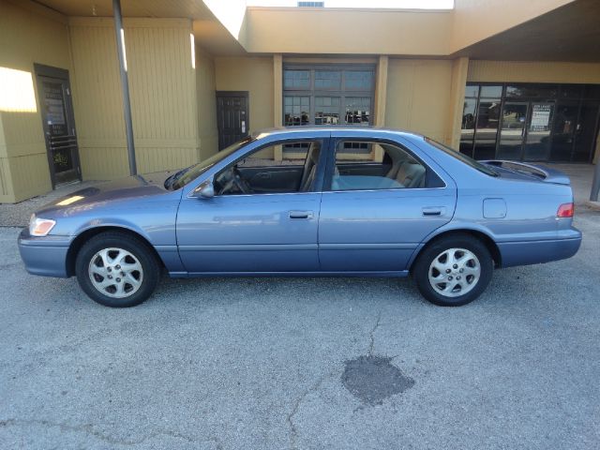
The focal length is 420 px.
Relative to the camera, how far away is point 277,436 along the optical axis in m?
2.27

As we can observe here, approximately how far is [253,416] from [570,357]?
2.29 metres

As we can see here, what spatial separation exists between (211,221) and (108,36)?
758 cm

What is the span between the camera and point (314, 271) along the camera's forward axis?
372 centimetres

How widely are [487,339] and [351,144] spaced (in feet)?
6.50

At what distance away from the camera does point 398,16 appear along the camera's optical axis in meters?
12.3

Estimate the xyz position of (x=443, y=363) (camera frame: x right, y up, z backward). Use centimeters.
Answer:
(101, -97, -294)

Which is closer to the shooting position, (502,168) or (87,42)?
(502,168)

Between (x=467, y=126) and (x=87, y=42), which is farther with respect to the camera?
(x=467, y=126)

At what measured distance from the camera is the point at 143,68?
9.10m

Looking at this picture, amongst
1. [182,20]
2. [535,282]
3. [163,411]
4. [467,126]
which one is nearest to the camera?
[163,411]

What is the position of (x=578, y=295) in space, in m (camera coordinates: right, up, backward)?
(2.72, -0.69, -4.07)

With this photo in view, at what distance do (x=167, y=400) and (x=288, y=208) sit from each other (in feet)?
5.63

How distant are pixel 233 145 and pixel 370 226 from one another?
1.59 meters

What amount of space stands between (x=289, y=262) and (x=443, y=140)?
470 inches

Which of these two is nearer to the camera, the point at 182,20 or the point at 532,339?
the point at 532,339

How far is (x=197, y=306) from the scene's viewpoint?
376 cm

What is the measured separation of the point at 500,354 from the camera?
304 cm

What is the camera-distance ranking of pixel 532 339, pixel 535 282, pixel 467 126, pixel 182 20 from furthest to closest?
pixel 467 126
pixel 182 20
pixel 535 282
pixel 532 339

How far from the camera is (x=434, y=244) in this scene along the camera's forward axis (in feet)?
12.0

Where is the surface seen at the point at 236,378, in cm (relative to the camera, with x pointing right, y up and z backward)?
(-42, -101, -276)

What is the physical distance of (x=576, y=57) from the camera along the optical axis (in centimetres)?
1276

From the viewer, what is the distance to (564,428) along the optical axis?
91.4 inches
